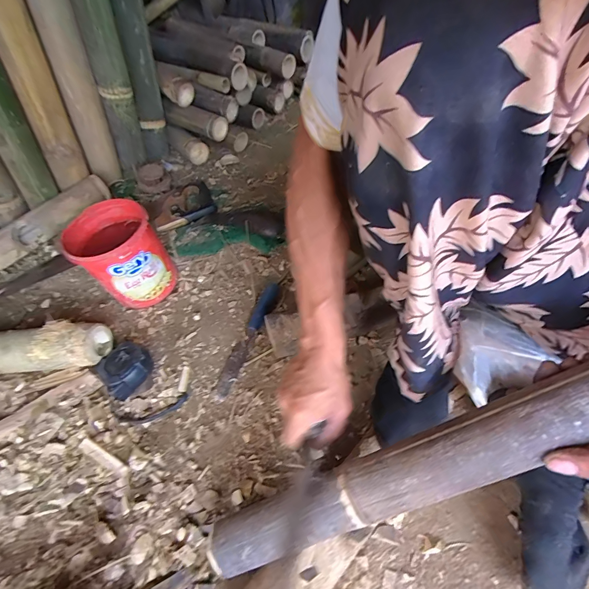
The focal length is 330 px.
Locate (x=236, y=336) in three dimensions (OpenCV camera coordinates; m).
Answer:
(-0.103, 0.076, 0.593)

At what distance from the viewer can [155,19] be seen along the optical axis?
1.358 m

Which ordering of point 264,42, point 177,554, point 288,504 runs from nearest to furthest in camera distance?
point 288,504 → point 177,554 → point 264,42

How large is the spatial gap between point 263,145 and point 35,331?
0.725 metres

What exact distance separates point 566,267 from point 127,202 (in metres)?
0.619

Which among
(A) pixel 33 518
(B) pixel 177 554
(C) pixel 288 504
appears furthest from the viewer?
(A) pixel 33 518

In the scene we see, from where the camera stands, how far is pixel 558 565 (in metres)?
0.348

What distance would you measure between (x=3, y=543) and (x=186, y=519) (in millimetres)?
243

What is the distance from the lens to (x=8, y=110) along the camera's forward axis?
2.053ft

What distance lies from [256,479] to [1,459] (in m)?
0.379

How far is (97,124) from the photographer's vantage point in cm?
80.1

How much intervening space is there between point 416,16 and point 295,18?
145.6 centimetres

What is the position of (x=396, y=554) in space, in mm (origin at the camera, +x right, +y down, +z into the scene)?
(124, 316, 403)

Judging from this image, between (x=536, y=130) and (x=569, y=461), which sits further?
(x=569, y=461)

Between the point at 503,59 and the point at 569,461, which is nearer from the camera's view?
the point at 503,59

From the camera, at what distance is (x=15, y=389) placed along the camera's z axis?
0.558m

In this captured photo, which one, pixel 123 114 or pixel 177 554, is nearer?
pixel 177 554

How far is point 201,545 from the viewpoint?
42.0cm

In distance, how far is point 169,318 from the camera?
0.629m

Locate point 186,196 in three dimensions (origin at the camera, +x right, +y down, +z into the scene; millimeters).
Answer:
(-262, -238, 805)

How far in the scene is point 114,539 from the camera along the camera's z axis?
0.432 metres

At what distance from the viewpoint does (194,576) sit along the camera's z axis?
0.401m

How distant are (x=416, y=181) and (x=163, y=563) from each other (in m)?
0.515
